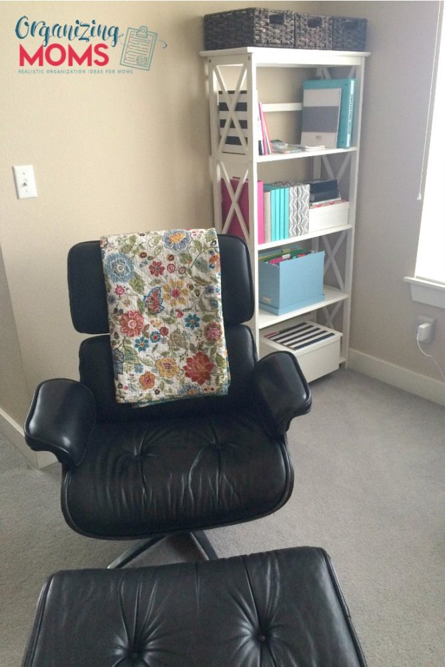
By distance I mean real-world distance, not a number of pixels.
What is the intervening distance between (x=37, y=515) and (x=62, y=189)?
1200 millimetres

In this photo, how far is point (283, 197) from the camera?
227 centimetres

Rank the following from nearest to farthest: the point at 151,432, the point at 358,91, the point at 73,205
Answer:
1. the point at 151,432
2. the point at 73,205
3. the point at 358,91

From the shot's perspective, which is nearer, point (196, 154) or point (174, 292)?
point (174, 292)

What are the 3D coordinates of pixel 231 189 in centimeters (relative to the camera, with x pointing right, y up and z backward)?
(4, 62, -226)

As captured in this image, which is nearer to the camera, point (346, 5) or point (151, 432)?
point (151, 432)

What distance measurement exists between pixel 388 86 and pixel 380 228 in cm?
62

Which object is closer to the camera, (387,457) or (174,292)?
(174,292)

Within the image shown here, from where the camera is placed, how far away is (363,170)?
2520 mm

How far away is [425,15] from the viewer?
210 centimetres

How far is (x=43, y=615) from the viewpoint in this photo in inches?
42.8

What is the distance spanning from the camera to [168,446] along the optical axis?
1.57 m

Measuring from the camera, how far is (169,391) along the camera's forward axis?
5.72 ft

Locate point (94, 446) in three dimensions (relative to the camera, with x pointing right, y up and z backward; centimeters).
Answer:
(-38, -34, -157)

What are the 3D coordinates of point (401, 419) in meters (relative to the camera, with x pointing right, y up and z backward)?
(0.82, -0.39, -2.38)

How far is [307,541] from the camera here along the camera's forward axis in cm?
175

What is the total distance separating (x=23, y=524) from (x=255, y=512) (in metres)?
0.93

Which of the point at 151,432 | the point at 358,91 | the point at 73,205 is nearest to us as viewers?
the point at 151,432

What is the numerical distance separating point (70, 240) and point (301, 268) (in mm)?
1062

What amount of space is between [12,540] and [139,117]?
1627 mm

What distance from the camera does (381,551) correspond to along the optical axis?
66.6 inches

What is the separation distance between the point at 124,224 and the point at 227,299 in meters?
0.64

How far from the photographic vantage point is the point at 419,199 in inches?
91.4
